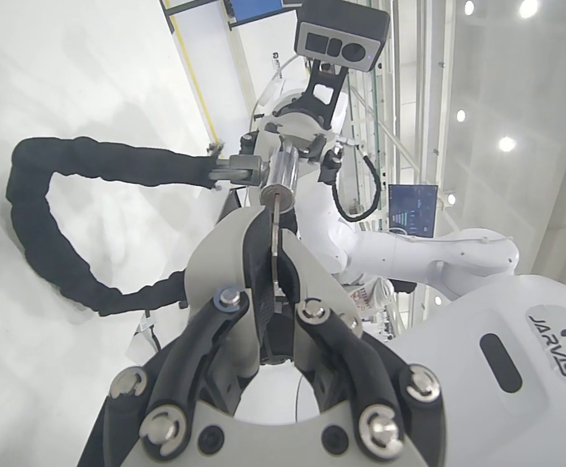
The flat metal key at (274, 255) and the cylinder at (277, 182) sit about 4.8 cm from each other.
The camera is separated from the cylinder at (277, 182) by 15.1 cm.
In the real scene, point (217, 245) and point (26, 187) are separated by 17.8 cm, point to point.
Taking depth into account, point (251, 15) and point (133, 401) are 401.1 cm apart.
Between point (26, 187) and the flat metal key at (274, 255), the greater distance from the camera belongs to point (26, 187).
